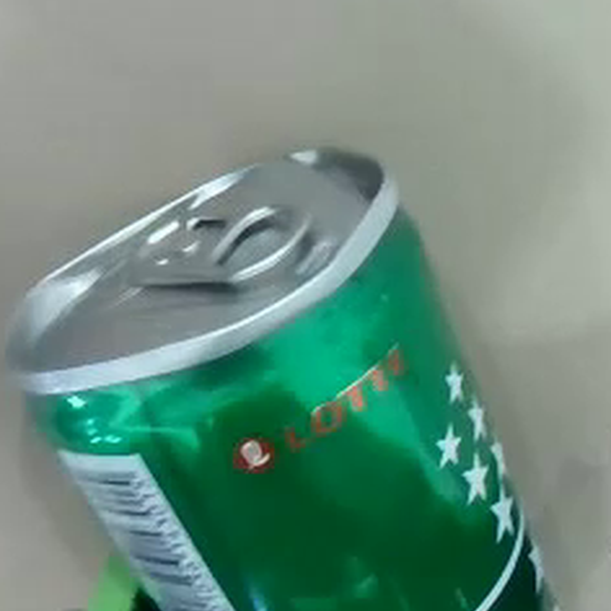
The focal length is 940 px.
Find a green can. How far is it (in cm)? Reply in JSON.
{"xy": [249, 384], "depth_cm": 9.3}
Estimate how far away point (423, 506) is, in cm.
10.2
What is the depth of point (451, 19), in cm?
13.0
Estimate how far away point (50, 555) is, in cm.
14.7
